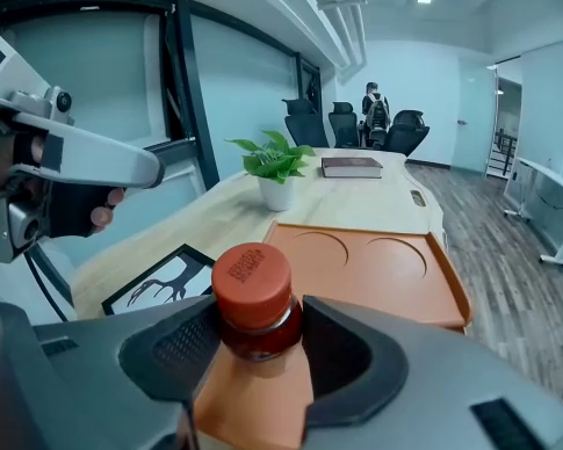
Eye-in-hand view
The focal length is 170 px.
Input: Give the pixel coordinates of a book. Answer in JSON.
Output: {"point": [353, 164]}
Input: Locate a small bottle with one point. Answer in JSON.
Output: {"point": [254, 298]}
